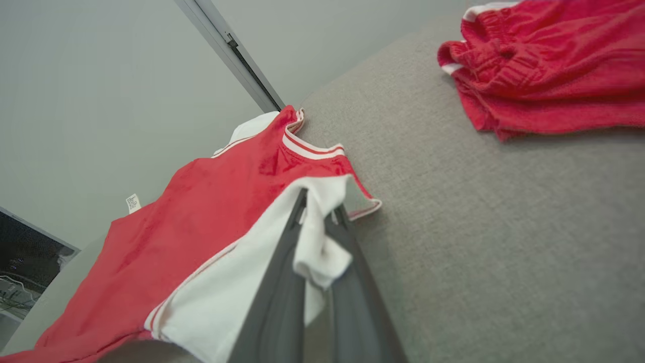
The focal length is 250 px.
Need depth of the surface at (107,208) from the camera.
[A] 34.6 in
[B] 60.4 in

[A]

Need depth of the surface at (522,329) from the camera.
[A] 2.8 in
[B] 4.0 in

[B]

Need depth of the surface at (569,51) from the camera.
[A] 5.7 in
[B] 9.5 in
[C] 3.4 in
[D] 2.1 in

[A]

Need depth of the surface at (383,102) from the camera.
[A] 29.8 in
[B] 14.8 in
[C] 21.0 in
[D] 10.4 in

[D]

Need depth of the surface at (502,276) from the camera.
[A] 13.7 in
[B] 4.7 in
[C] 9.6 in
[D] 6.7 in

[B]

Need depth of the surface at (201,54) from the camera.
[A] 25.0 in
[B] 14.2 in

[A]

